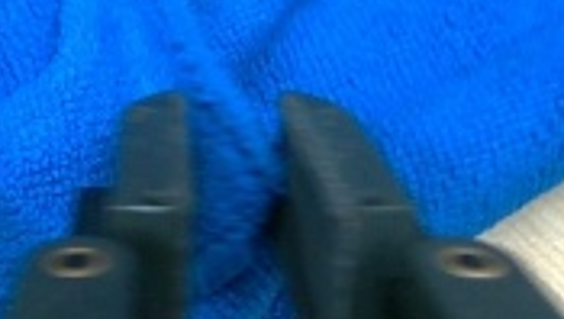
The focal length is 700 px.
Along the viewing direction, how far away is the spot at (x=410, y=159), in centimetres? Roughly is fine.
11 centimetres.

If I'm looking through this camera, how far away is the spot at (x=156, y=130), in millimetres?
90 millimetres.

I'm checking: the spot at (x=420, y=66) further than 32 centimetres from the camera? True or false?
False.

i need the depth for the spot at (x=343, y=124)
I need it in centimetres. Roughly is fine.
10 centimetres.

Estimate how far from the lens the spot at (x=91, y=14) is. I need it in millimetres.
124 millimetres.

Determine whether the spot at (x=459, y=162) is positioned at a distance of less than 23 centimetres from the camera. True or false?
True.

